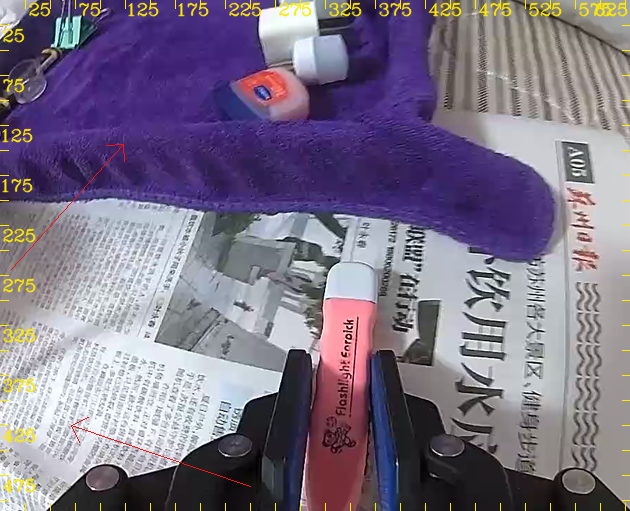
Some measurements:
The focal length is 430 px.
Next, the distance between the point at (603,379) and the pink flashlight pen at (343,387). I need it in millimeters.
85mm
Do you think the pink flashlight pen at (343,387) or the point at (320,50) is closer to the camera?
the pink flashlight pen at (343,387)
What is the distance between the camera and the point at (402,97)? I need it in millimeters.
134mm
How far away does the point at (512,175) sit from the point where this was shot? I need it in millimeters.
124mm
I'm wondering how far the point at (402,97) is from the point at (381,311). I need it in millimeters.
72mm
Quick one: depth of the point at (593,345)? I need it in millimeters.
118mm
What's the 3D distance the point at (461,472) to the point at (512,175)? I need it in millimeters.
93mm
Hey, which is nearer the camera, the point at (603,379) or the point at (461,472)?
the point at (461,472)
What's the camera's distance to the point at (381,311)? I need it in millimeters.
140mm
